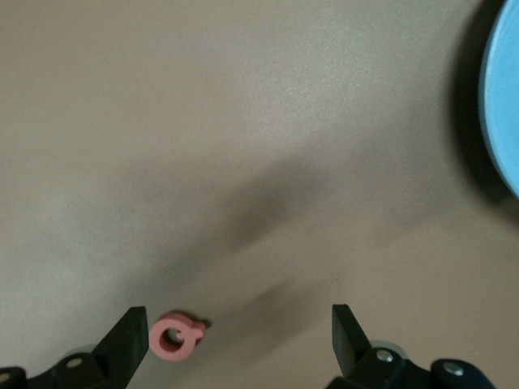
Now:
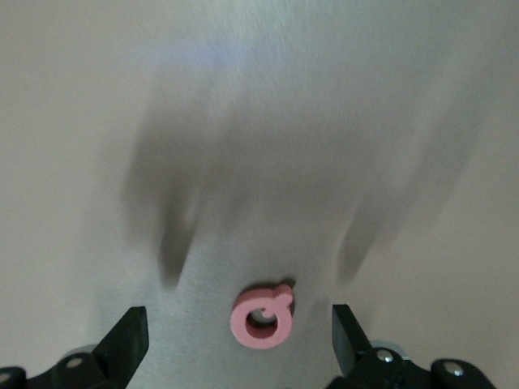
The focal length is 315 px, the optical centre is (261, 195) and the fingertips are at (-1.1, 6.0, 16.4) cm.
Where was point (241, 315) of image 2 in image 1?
[163, 326]
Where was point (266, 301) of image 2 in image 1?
[184, 327]
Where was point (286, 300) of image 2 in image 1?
[198, 334]
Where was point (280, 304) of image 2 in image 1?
[192, 334]
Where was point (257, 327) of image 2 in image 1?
[167, 341]
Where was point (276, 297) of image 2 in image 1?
[192, 328]
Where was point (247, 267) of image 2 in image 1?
[186, 297]
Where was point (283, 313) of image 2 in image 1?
[190, 341]
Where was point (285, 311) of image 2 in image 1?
[192, 340]
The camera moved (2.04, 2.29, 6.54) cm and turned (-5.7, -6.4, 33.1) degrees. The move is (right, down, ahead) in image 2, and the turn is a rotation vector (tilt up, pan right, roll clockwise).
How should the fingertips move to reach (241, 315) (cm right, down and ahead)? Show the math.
Match in image 1: (163, 326)
Lens distortion: small
Corrected for the turn = (163, 326) rotated by (5.7, 6.4, -33.1) degrees = (275, 311)
Disparity in x = 275 − 241 = 34 px
Pixels from centre = 275 − 261 = 14 px
Depth = (focal length × move right − pixels from centre × move ahead) ÷ disparity = (315 × 2.04 − 14 × 6.54) ÷ 34 = (642.6 − 91.56) ÷ 34 = 551.04 ÷ 34 = 16.2 cm
Right of the camera = (x − centre x) × depth ÷ focal length = (241 − 261) × 16.2 ÷ 315 = -1.0 cm
Down from the camera = (y − centre y) × depth ÷ focal length = (315 − 195) × 16.2 ÷ 315 = 6.2 cm
From the fingertips = (right, down, depth) − fingertips = (-1.0, 6.2, 16.2) − (-1.1, 6.0, 16.4) = (0.1, 0.2, -0.2) cm
Would the fingertips close on that exact spot? yes
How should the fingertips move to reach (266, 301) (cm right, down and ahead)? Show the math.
Match in image 1: (184, 327)
Lens distortion: small
Corrected for the turn = (184, 327) rotated by (5.7, 6.4, -33.1) degrees = (292, 302)
Disparity in x = 292 − 266 = 26 px
Pixels from centre = 292 − 261 = 31 px
Depth = (focal length × move right − pixels from centre × move ahead) ÷ disparity = (315 × 2.04 − 31 × 6.54) ÷ 26 = (642.6 − 202.74) ÷ 26 = 439.86 ÷ 26 = 16.9 cm
Right of the camera = (x − centre x) × depth ÷ focal length = (266 − 261) × 16.9 ÷ 315 = 0.3 cm
Down from the camera = (y − centre y) × depth ÷ focal length = (301 − 195) × 16.9 ÷ 315 = 5.7 cm
From the fingertips = (right, down, depth) − fingertips = (0.3, 5.7, 16.9) − (-1.1, 6.0, 16.4) = (1.4, -0.3, 0.5) cm
Would the fingertips close on that exact spot? maybe
